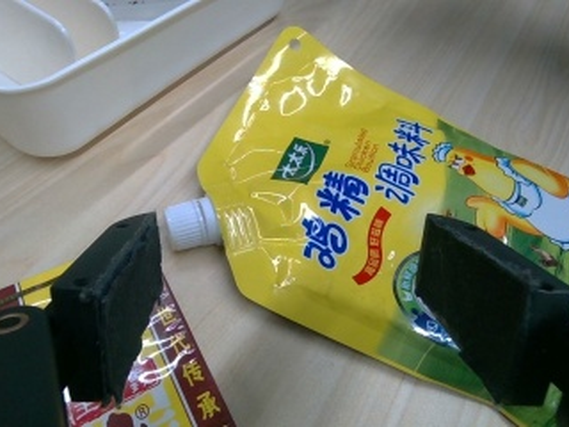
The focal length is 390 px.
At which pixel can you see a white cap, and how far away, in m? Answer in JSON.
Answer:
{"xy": [191, 223], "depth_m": 0.160}

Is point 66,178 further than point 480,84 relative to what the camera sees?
No

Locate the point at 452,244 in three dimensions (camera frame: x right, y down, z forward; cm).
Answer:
(3.8, 0.7, 9.0)

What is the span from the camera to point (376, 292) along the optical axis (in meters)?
0.160

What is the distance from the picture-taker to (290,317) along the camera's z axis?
0.157 meters

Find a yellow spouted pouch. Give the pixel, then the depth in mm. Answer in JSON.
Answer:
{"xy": [377, 196], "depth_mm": 181}

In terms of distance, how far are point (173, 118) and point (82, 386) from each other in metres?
0.177

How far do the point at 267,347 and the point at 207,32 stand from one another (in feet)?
0.574

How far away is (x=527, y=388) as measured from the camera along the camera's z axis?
7.4cm

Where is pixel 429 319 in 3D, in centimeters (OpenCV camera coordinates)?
(5.6, 4.1, 15.4)

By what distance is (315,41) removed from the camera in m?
0.222

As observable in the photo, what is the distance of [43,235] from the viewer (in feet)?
0.545

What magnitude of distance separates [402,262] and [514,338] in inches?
3.81

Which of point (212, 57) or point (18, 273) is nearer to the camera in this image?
point (18, 273)

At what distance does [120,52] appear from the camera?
0.169 metres

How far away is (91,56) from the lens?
6.24 inches

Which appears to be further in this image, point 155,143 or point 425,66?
point 425,66

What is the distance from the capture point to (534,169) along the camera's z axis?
208 mm

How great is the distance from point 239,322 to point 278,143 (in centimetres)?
9.3
